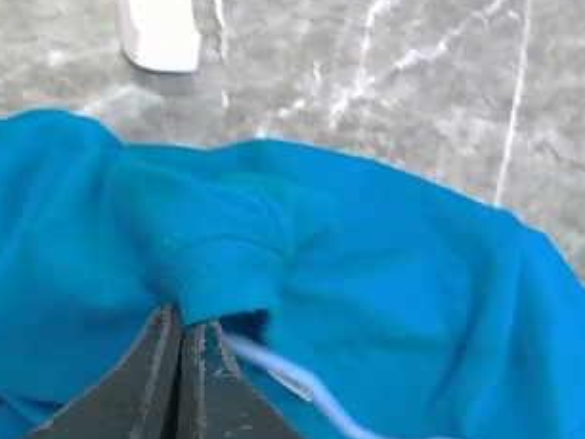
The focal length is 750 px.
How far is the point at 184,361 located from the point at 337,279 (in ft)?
0.542

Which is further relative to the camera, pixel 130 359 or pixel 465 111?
pixel 465 111

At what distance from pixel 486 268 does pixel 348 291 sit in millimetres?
58

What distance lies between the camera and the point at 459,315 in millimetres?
290

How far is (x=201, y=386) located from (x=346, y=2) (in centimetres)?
34.6

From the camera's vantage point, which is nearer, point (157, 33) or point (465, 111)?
point (157, 33)

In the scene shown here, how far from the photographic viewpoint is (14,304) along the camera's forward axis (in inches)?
8.58

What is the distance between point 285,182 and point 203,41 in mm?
127

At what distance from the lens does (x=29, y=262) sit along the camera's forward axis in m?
0.216

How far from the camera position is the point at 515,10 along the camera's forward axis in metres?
0.478

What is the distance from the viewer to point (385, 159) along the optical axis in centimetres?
40.3

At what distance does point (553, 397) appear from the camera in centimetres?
28.7

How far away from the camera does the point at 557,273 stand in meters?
0.305

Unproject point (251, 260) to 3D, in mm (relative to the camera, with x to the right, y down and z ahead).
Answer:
(-10, 10, 177)

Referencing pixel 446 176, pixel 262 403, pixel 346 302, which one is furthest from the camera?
pixel 446 176

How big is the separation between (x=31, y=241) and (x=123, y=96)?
0.440 feet

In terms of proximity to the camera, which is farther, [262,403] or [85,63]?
[85,63]

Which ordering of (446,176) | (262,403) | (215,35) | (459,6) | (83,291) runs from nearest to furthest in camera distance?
(262,403) < (83,291) < (215,35) < (446,176) < (459,6)

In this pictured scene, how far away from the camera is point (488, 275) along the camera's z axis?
0.292 meters

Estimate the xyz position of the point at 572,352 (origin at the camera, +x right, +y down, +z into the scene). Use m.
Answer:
(0.107, 0.051, 0.297)

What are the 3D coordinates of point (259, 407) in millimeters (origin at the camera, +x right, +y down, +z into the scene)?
(-4, 24, 93)

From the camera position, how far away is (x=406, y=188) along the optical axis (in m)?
0.297
